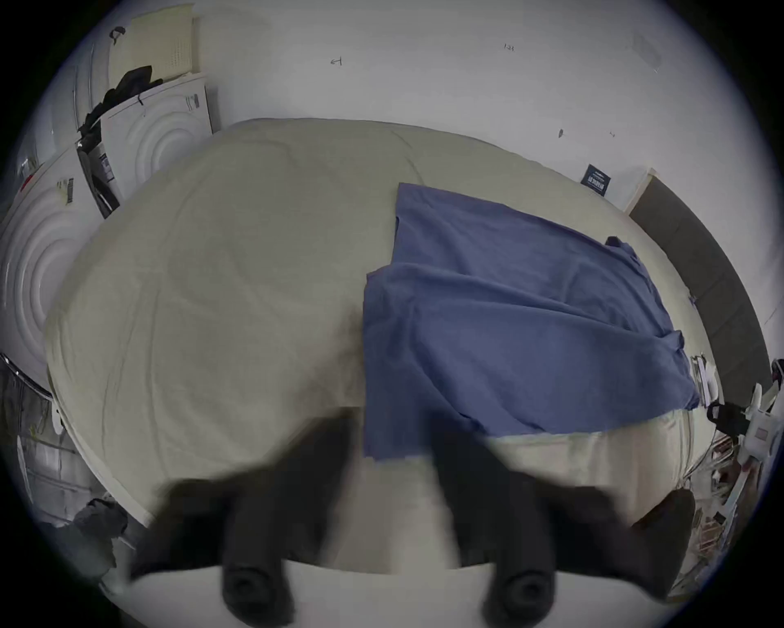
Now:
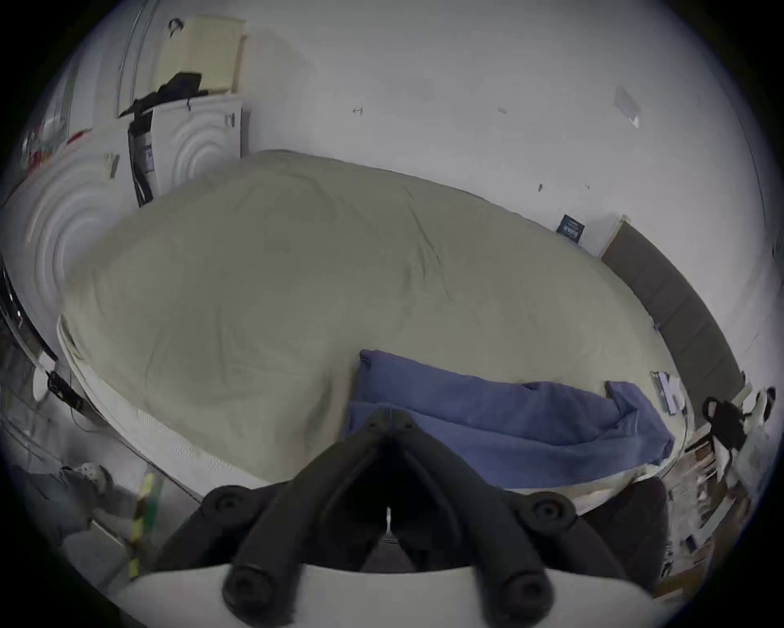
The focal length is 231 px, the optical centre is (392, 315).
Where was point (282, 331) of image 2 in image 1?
[217, 387]
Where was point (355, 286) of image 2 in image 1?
[320, 293]
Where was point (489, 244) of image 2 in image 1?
[515, 201]
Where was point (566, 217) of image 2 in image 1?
[591, 168]
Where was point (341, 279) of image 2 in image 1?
[299, 282]
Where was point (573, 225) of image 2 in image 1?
[598, 177]
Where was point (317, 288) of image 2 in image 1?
[264, 303]
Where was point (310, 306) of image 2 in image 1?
[252, 339]
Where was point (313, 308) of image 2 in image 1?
[257, 341]
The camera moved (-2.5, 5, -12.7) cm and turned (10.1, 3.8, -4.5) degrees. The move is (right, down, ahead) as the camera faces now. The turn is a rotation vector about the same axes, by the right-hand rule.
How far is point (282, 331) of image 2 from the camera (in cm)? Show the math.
Match in image 1: (217, 387)
Lens distortion: too large to triangulate
Depth ≈ 25.2 cm
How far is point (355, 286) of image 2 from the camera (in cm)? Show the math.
Match in image 1: (320, 293)
Lens distortion: small
Corrected for the turn = (320, 293) rotated by (-10.1, -3.8, 4.5) degrees = (303, 327)
Parallax in x = 303 − 355 = -52 px
Pixels from centre = 303 − 392 = -89 px
Depth = (focal length × move right − pixels from centre × move ahead) / parallax = (231 × (-2.5) − (-89) × (-12.7)) / (-52) = (-577.5 − 1130.3) / (-52) = -1707.8 / (-52) = 32.8 cm
